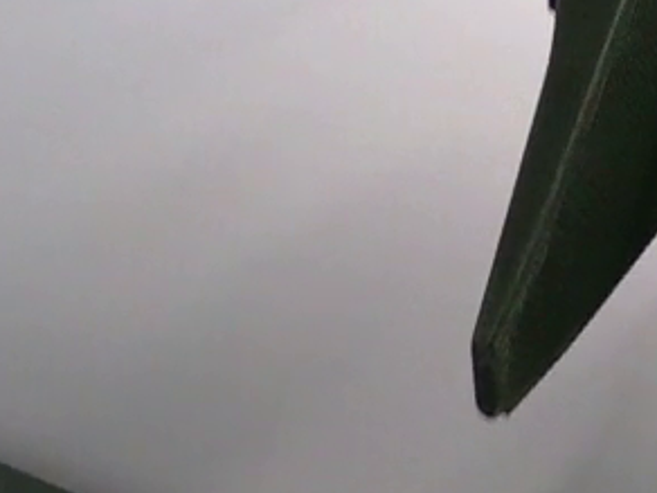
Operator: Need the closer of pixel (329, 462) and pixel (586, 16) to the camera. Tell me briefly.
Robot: Pixel (586, 16), by the look of it.
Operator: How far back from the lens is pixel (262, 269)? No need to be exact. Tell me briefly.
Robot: 72 centimeters.
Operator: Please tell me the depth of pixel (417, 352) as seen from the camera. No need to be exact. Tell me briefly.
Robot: Estimated at 69 centimeters.
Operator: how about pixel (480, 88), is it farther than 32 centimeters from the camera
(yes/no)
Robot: Yes.
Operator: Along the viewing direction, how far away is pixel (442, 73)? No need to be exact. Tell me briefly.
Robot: Close to 67 centimeters.
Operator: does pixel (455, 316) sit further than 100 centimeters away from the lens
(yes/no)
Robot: No.
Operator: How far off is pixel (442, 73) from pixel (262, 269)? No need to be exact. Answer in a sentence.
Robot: I get 19 centimeters.
